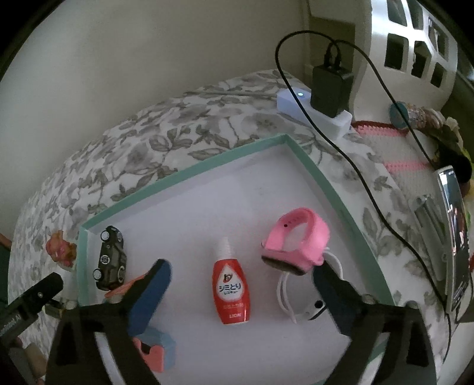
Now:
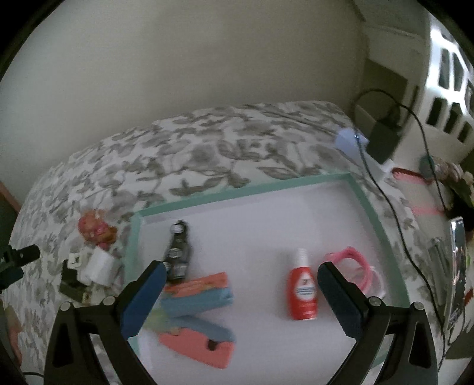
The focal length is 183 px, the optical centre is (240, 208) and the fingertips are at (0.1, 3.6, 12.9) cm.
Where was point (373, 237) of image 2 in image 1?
[327, 207]
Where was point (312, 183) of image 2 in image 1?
[242, 156]
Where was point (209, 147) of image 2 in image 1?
[144, 144]
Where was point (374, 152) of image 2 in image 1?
[321, 105]
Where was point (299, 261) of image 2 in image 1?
[222, 253]
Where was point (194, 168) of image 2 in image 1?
[131, 170]
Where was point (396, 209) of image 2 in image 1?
[363, 168]
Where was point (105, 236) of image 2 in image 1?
[65, 254]
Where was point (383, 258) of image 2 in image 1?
[344, 233]
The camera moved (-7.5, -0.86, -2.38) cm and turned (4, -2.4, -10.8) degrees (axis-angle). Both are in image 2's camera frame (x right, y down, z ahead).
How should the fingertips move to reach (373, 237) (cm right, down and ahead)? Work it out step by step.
In image 1: (327, 207)
Lens distortion: too large to triangulate
Estimated depth ≈ 17.9 cm
Right of the camera ≈ 16.3 cm
Down from the camera ≈ 3.5 cm
Offset = (right, down, depth) - fingertips = (16.3, 3.5, 17.9) - (0.1, 3.6, 12.9) = (16.2, -0.1, 5.0) cm
Is that point where the fingertips would close? no
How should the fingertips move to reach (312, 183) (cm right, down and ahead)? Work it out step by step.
In image 1: (242, 156)
Lens distortion: too large to triangulate
Estimated depth ≈ 22.0 cm
Right of the camera ≈ 9.3 cm
Down from the camera ≈ -3.2 cm
Offset = (right, down, depth) - fingertips = (9.3, -3.2, 22.0) - (0.1, 3.6, 12.9) = (9.2, -6.8, 9.1) cm
Is that point where the fingertips would close? no
